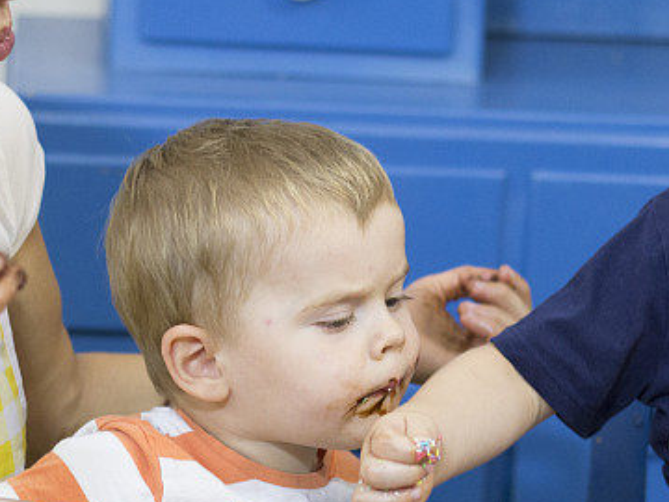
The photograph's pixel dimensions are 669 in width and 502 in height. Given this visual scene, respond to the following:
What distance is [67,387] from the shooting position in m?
1.65

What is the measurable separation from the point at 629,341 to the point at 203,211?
387 mm

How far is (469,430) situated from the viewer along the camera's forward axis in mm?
1336

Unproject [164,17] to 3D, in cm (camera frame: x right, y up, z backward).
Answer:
(-23, 31, -221)

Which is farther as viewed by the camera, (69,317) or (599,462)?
(69,317)

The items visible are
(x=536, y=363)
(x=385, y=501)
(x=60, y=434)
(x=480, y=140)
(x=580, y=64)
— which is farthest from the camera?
(x=580, y=64)

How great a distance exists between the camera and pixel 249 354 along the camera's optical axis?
1308 mm

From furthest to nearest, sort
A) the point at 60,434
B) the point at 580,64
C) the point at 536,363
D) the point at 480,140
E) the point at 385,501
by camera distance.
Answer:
the point at 580,64
the point at 480,140
the point at 60,434
the point at 536,363
the point at 385,501

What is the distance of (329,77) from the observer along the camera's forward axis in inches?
87.0

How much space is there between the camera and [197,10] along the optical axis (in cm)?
220

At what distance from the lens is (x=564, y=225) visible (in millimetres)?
1979

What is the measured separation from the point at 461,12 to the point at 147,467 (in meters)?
1.10

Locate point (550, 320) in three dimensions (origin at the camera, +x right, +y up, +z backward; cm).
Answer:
(19, -6, -140)

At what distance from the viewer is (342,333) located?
1.31m

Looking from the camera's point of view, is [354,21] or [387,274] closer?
[387,274]

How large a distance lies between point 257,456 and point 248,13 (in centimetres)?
98

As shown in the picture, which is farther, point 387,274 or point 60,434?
point 60,434

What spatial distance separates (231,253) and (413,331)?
17cm

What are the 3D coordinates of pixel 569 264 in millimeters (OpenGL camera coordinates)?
(290, -17, -1982)

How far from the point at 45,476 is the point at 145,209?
0.25m

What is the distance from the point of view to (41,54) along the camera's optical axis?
2280mm

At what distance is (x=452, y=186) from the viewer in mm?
1973

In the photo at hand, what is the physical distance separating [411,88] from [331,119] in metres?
0.23
